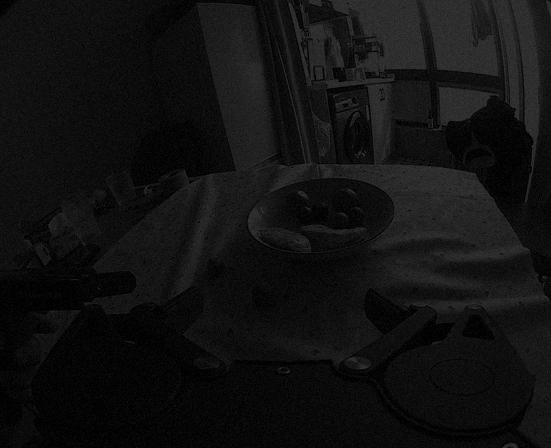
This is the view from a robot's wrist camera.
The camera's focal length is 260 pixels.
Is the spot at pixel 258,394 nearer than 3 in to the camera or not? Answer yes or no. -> Yes.
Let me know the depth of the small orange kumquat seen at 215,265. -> 12.9 in, roughly.
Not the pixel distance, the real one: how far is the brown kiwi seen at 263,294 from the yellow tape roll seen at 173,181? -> Best guess: 19.9 in.
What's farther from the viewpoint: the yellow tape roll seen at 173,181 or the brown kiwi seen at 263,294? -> The yellow tape roll, by depth.
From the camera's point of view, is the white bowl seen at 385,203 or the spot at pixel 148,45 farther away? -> That's the spot at pixel 148,45.
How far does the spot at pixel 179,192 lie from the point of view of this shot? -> I'd say 24.0 in.
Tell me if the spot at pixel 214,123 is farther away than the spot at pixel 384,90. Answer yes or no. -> No.
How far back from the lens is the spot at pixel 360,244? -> About 10.8 in.
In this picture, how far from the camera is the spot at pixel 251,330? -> Roughly 9.7 in from the viewpoint.
